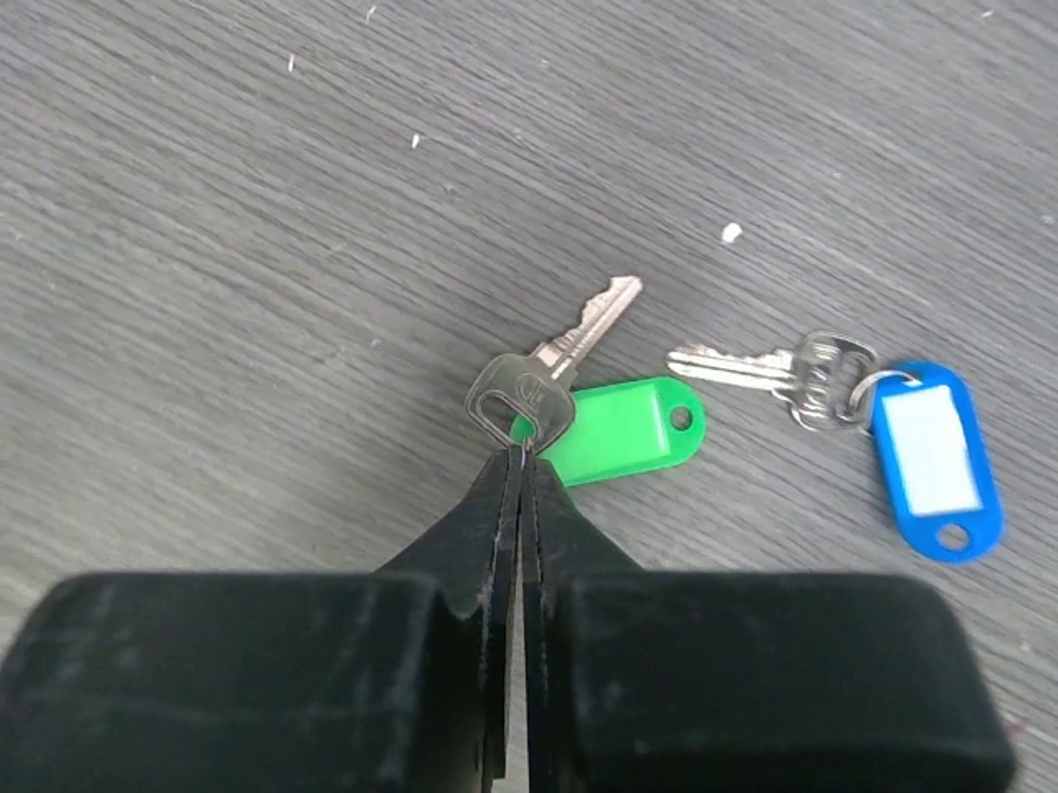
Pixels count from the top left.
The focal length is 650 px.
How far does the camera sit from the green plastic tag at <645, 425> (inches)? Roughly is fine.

Measured from the camera, the green plastic tag at <645, 425> is 6 in away.

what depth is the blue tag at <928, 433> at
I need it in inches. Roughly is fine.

The blue tag at <928, 433> is at a depth of 6 in.

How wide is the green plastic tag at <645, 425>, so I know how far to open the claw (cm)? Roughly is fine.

To fit around the green plastic tag at <645, 425>, the fingers should spread 2 cm.

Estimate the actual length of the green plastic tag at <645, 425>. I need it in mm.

The longest side of the green plastic tag at <645, 425> is approximately 38 mm.

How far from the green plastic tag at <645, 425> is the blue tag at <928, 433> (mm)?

The direct distance between the blue tag at <928, 433> and the green plastic tag at <645, 425> works out to 69 mm.

